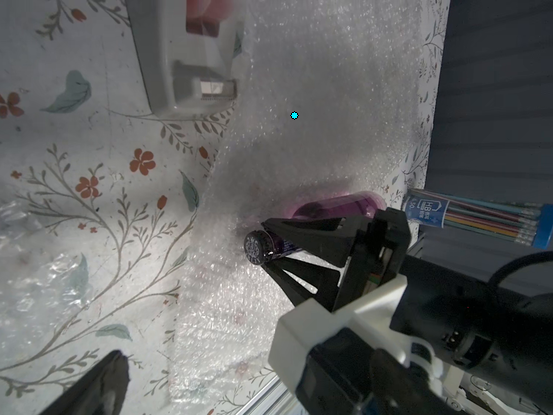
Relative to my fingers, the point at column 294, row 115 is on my right.
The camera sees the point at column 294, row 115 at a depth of 10.1 inches.
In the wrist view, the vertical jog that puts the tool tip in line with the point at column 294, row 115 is 2.5 inches up.
